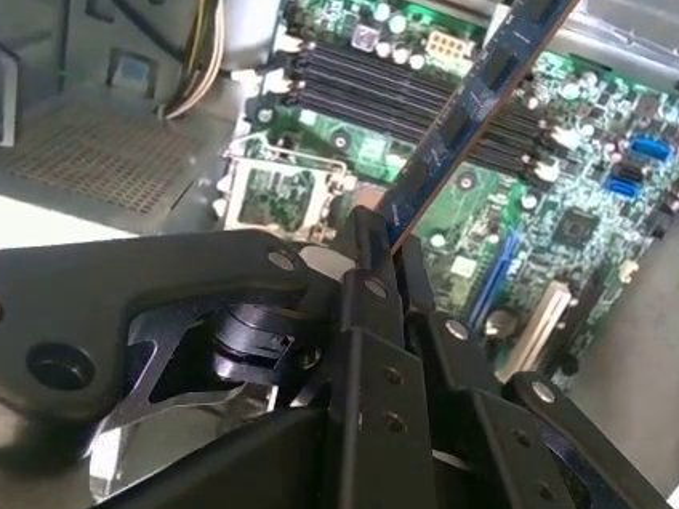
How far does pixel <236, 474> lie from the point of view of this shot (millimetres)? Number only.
72
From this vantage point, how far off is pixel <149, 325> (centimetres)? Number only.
8.8
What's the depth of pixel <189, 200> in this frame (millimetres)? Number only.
286
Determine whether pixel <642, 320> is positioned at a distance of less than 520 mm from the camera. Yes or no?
Yes
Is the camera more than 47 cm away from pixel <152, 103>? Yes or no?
No
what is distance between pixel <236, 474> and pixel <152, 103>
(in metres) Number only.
0.316
